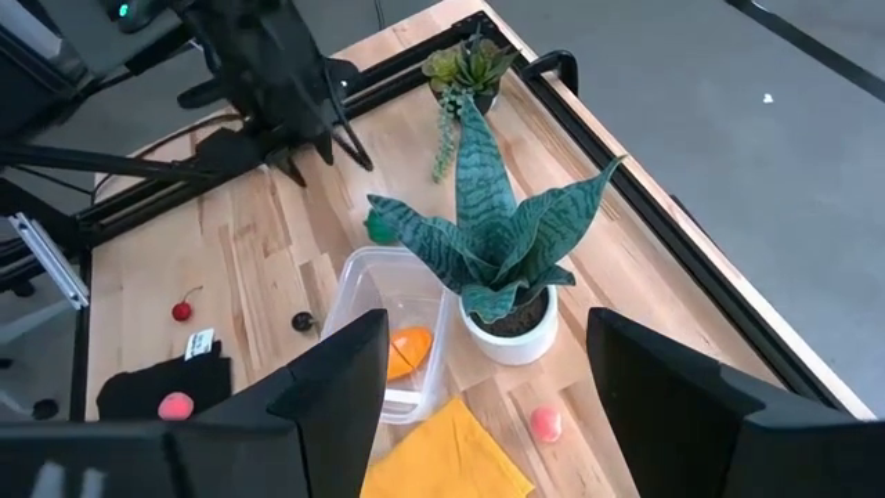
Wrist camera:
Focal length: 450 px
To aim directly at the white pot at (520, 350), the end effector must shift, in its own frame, down.
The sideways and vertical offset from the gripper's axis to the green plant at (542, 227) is 57 millimeters to the right and 47 millimeters down.
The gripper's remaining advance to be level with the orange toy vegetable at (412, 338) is 328 millimeters.
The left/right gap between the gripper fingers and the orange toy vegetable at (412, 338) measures 54 millimeters to the left.
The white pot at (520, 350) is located 338 millimeters from the end effector's fingertips.
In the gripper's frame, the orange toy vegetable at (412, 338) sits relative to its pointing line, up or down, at 206 millimeters down.
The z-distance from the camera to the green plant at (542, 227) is 336 millimeters.
